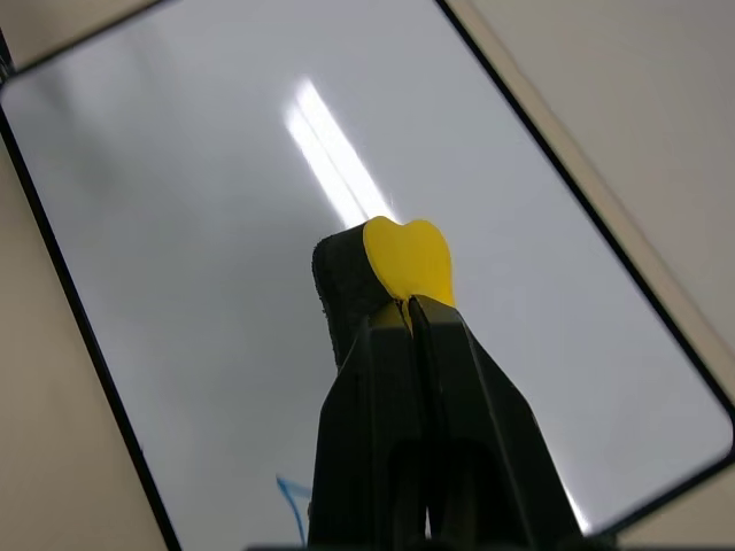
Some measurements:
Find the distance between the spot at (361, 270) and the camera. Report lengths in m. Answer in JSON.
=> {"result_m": 0.113}
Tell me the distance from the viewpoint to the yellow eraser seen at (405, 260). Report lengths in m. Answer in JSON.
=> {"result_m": 0.121}
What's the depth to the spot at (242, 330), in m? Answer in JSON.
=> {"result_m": 0.210}
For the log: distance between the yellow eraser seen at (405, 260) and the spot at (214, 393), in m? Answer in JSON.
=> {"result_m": 0.129}
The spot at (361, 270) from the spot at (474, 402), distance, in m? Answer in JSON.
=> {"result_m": 0.055}
